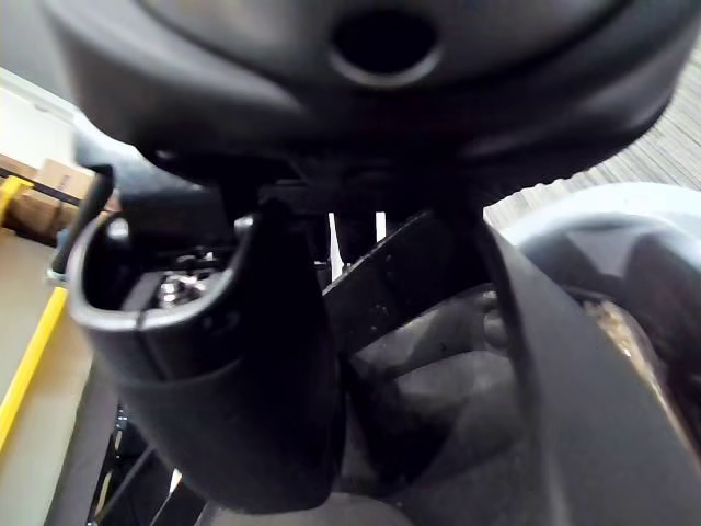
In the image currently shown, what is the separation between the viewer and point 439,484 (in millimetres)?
90

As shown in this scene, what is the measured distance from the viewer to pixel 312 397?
0.070 meters

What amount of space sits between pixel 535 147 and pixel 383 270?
45mm

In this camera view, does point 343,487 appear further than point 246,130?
Yes

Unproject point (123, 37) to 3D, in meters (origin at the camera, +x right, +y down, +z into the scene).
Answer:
(-0.030, -0.030, 0.042)

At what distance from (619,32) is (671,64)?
0.54 inches

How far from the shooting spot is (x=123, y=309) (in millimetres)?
51

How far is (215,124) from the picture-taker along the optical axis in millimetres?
48

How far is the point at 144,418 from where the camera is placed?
0.057m

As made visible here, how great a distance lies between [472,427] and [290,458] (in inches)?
1.95

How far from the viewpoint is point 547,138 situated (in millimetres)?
52

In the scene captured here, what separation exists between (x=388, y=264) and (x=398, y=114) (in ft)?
0.144

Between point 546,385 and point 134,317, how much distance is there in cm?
6.0

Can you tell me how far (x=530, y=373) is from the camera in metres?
0.050

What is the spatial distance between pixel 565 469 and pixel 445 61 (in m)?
0.053

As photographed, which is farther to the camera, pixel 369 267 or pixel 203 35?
pixel 369 267

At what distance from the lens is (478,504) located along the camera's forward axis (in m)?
0.084

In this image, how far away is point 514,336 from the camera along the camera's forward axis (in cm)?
5.6

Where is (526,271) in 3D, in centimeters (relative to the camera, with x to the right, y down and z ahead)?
(3.5, 0.0, 6.9)

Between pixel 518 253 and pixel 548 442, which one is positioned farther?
pixel 518 253

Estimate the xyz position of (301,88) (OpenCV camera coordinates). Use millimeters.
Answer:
(-8, -25, 45)
